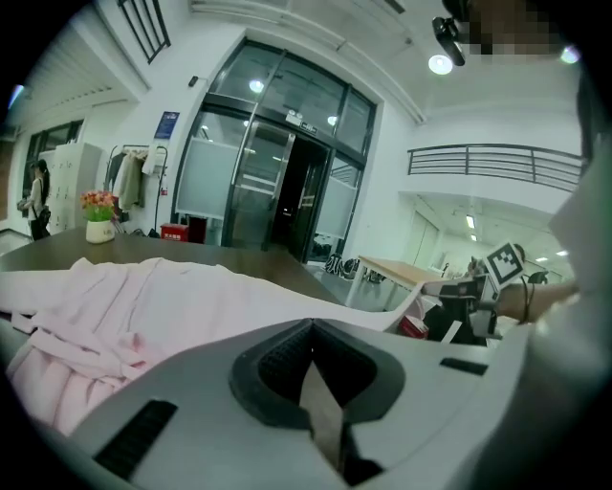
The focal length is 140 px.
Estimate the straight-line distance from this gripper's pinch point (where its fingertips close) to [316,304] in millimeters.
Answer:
247

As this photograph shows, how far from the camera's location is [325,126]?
2.51 meters

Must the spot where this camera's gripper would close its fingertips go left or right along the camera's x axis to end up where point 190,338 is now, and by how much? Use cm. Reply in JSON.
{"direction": "left", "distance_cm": 17.6}

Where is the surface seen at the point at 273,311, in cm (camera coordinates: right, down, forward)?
(-7.2, 13.4, 28.2)

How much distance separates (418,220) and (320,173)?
13.084 feet

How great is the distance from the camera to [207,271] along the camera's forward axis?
1.165 feet

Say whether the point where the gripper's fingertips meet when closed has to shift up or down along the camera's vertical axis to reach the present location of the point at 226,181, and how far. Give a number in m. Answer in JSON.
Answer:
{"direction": "up", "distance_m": 1.146}

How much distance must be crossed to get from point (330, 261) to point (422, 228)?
4284 mm

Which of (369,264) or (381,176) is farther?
(381,176)

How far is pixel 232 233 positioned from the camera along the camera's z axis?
235.2 cm

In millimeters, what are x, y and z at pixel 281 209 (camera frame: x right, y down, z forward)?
(-593, -836, 3093)

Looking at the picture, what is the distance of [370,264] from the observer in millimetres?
1235

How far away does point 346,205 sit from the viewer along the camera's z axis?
3.20 m

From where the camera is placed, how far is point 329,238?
131.93 inches

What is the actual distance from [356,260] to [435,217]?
4667 mm

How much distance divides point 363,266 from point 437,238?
7073mm

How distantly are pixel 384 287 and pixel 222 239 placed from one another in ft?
10.88

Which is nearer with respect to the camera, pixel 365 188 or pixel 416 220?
pixel 365 188

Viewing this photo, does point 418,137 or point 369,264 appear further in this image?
point 418,137

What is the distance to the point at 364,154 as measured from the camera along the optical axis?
2.95 m

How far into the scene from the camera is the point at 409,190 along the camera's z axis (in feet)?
9.95

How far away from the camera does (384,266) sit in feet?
3.80

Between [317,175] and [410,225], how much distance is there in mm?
3283

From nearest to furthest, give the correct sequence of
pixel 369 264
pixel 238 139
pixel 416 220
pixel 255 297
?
pixel 255 297, pixel 369 264, pixel 238 139, pixel 416 220

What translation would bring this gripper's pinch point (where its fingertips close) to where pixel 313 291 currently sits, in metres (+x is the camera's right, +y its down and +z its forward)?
(0.006, 0.084, 0.328)

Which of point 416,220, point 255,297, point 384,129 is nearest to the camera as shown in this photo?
point 255,297

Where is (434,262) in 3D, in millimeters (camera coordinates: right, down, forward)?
(6161, 764, 5759)
